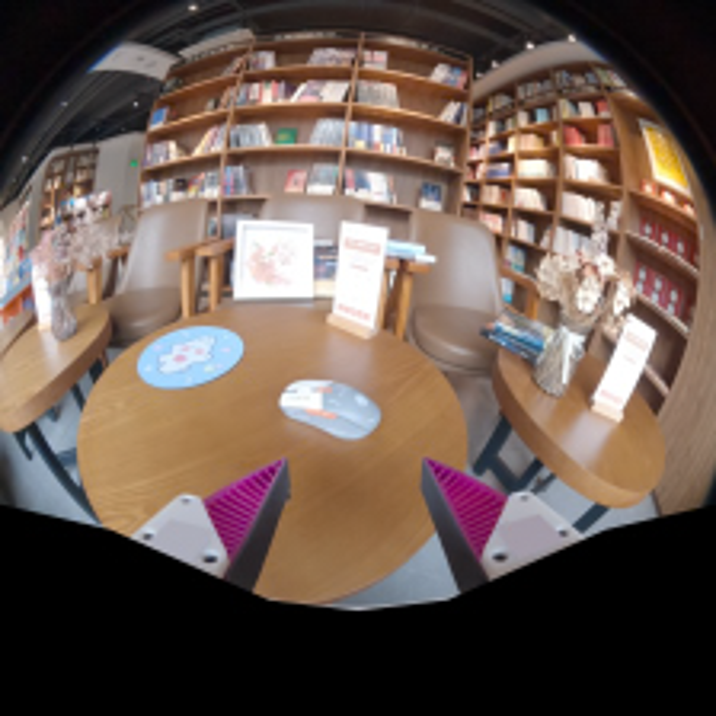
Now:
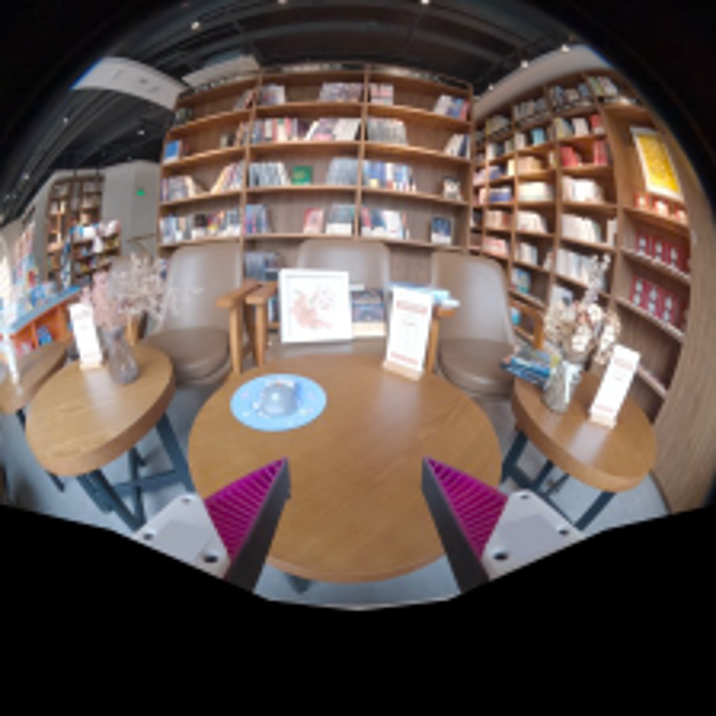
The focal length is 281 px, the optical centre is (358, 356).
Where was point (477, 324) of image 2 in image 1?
[461, 291]
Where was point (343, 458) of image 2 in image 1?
[234, 430]
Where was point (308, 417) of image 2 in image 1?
[211, 374]
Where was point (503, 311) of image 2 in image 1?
[492, 279]
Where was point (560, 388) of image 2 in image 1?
[557, 363]
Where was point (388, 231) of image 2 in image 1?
[372, 193]
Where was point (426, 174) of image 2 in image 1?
[418, 139]
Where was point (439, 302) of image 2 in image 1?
[412, 256]
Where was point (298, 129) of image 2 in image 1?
[285, 91]
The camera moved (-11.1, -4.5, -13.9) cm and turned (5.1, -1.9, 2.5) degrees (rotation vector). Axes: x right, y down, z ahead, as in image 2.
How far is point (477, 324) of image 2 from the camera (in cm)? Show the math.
In image 1: (461, 291)
Lens distortion: too large to triangulate
Depth by eye: about 129.6 cm
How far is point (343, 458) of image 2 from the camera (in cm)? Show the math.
In image 1: (234, 430)
Lens distortion: too large to triangulate
Depth by eye: about 44.0 cm
